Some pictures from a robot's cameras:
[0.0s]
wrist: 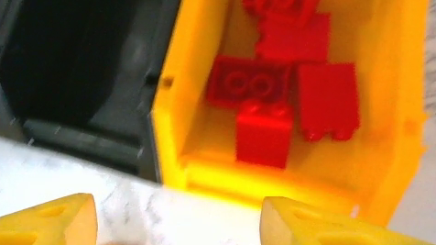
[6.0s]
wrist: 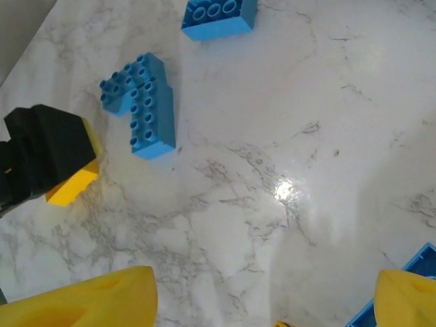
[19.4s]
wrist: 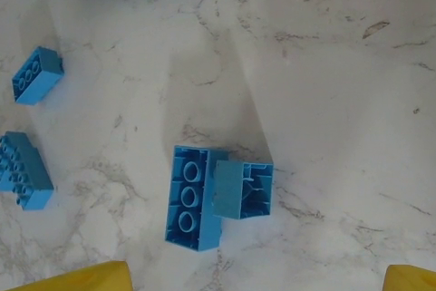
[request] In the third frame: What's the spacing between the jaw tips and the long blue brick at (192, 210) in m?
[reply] 0.141 m in a straight line.
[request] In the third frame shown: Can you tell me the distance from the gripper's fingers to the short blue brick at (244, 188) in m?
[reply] That's about 0.116 m.
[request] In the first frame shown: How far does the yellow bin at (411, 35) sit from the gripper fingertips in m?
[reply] 0.141 m away.
